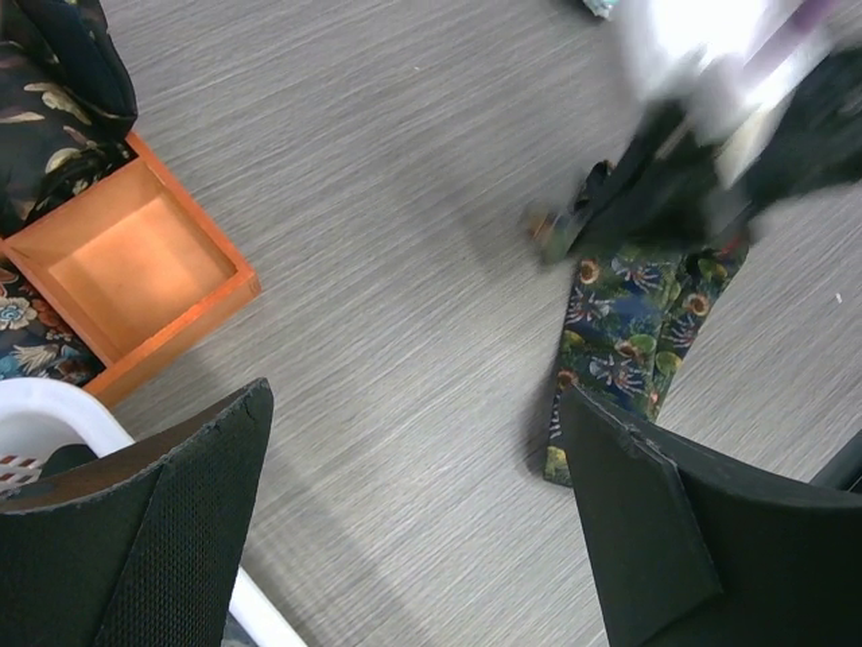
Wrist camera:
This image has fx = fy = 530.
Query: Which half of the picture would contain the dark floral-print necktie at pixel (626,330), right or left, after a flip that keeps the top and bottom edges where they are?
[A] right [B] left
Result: B
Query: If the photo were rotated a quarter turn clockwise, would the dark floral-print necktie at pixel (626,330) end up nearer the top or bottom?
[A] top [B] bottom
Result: B
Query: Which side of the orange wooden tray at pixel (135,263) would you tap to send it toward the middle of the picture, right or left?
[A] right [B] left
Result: B
